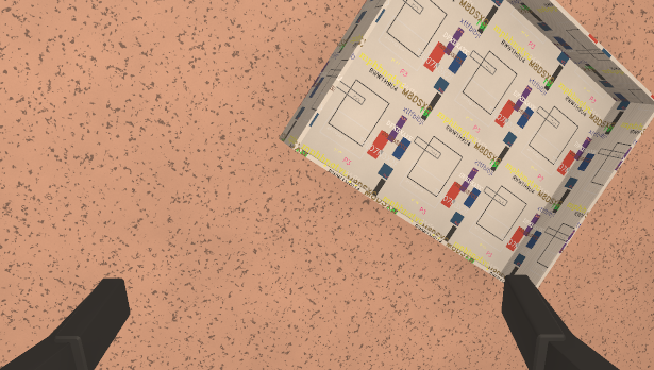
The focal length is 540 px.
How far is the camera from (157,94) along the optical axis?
352 mm

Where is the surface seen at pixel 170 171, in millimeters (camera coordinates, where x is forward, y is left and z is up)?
(365, 106, 9)

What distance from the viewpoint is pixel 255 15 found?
358mm

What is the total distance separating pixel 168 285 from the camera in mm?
382

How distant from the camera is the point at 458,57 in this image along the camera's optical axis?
40.1cm

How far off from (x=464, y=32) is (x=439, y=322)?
0.236 m

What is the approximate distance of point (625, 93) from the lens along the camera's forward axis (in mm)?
424

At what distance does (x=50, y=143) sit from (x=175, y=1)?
0.393 feet

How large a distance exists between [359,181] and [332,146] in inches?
1.37

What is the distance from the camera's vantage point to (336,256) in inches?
16.27

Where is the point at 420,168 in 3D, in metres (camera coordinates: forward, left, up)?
(0.413, -0.072, 0.013)

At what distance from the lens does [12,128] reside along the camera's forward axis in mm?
333

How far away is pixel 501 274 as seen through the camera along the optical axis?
0.454m

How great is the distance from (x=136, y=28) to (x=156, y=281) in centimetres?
17.1
